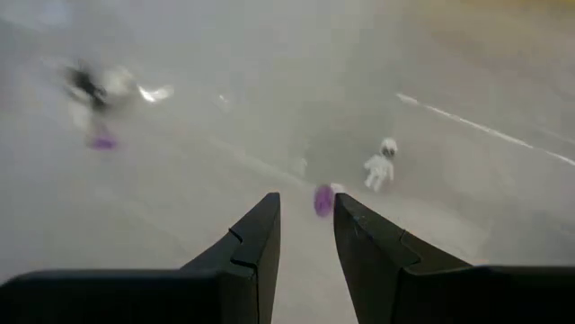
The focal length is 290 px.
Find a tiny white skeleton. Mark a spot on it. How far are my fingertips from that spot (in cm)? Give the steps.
Where the fingertips would meet: at (314, 211), depth ≈ 10.9 cm
Tiny white skeleton: at (378, 165), depth ≈ 20.8 cm
Ahead = object depth - fingertip depth = 20.8 - 10.9 = 9.9 cm
Right of the fingertips ≈ 5.5 cm
Down from the fingertips ≈ -1.6 cm
Total distance = sqrt(ahead^2 + right^2 + down^2) = sqrt(9.9^2 + 5.5^2 + (-1.6)^2) = 11.4 cm
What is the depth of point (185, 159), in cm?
25.1
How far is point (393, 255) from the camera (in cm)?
6.5
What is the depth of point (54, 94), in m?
0.29
